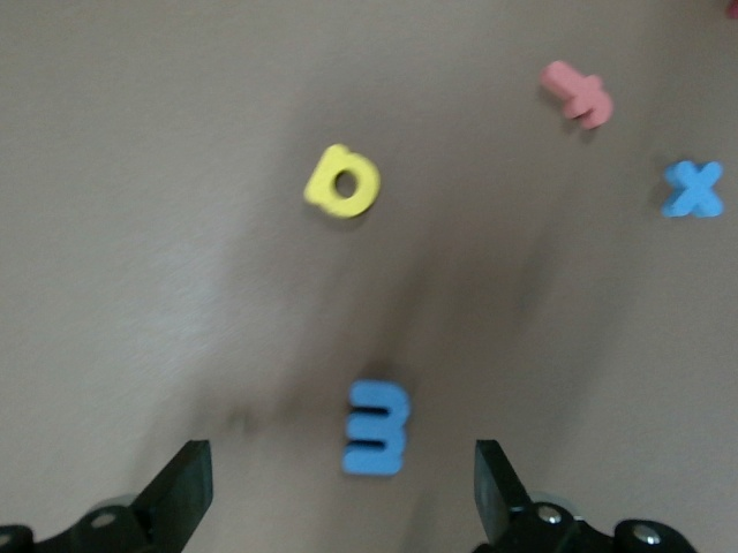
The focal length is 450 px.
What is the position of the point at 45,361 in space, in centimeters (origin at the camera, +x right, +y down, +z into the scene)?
(-12.5, 3.0, 16.9)

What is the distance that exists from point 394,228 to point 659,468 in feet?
0.547

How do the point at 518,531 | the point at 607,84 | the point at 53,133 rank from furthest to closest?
the point at 607,84
the point at 53,133
the point at 518,531

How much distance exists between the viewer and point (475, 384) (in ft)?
0.633

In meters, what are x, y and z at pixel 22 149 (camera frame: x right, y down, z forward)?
(-0.131, -0.049, 0.165)

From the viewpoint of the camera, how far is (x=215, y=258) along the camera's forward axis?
0.176 meters

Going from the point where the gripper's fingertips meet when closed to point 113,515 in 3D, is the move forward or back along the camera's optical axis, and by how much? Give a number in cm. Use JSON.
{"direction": "back", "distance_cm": 6.0}

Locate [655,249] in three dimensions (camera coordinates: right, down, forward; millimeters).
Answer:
(129, -15, 203)

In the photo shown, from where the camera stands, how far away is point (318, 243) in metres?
0.182

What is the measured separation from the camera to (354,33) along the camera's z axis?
0.592 ft

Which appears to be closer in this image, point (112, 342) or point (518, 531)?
point (518, 531)

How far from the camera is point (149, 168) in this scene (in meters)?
0.172

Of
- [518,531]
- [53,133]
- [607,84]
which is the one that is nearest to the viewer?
[518,531]

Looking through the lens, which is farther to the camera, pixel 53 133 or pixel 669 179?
pixel 669 179

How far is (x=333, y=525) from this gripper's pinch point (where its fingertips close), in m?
0.047

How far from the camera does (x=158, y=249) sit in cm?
17.3

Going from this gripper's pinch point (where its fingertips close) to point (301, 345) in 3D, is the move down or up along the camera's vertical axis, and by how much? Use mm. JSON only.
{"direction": "up", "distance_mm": 36}

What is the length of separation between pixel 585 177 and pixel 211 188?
0.159 m

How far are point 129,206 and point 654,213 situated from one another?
224 mm

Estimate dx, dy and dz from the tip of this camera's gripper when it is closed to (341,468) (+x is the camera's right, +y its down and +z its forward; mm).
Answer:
(-3, 16, 22)

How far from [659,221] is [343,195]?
0.145 m

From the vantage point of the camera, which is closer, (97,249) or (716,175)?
(97,249)

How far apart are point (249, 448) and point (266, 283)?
0.221ft

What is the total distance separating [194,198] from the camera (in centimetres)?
17.4

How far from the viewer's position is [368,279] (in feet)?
0.607

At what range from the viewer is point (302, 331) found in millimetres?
182

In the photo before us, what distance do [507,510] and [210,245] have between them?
138 millimetres
